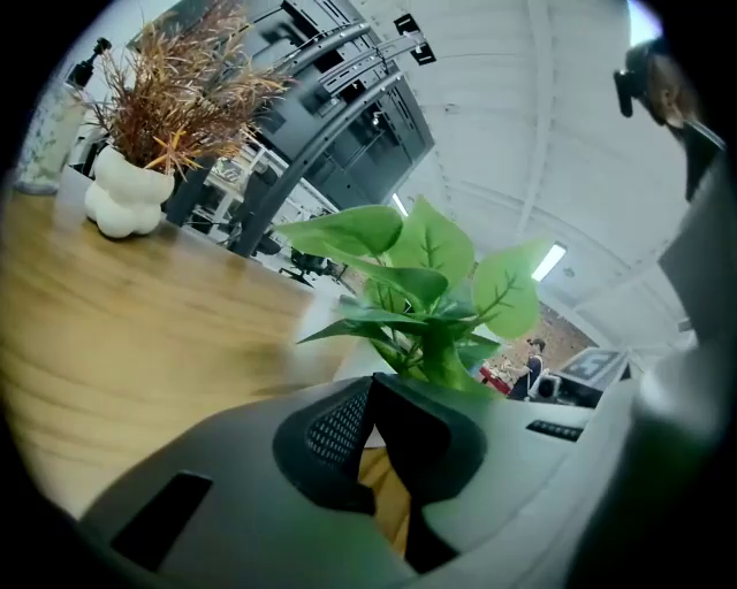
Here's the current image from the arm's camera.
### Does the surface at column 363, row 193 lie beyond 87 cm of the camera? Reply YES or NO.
NO.

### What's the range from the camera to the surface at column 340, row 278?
~430 cm.

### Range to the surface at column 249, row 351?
~14 cm.

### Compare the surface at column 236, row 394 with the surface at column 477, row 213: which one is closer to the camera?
The surface at column 236, row 394.

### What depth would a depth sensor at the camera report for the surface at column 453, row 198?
~271 cm.

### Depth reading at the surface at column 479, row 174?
~190 cm.

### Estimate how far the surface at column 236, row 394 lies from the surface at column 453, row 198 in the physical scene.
~354 cm.

